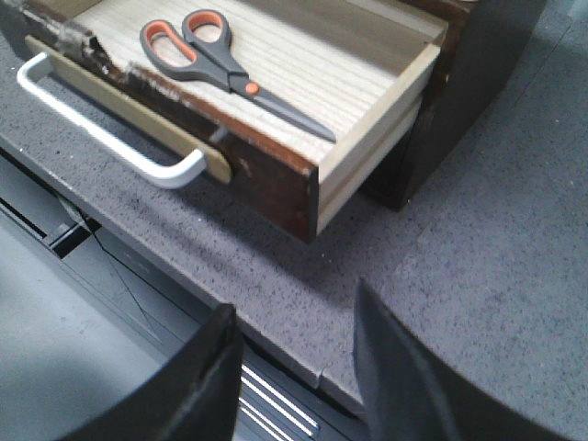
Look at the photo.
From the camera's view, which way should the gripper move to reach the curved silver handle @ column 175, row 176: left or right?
left
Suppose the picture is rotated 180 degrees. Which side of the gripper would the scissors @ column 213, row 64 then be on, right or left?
right
